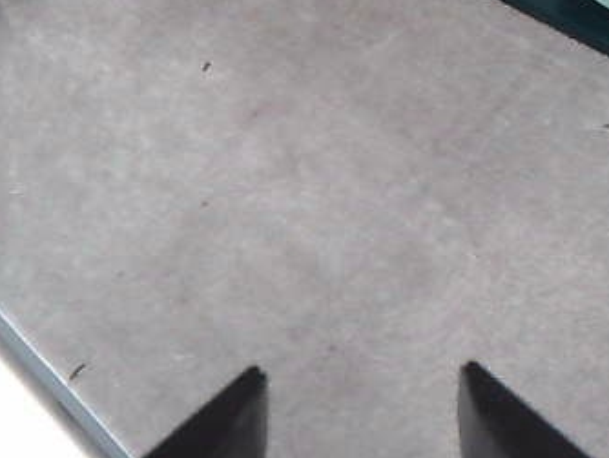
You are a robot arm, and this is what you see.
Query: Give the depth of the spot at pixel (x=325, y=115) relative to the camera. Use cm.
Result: The camera is 38 centimeters from the spot at pixel (x=325, y=115).
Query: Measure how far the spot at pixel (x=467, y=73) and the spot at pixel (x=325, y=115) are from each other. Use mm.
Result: Around 67 millimeters, point to point.
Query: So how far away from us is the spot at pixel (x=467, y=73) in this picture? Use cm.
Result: Maybe 36 centimeters.
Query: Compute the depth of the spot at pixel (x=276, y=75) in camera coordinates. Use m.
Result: I'd say 0.40 meters.
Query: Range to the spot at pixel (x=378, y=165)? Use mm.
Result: Maybe 356 millimeters.
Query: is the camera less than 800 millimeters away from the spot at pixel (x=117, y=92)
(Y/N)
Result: Y
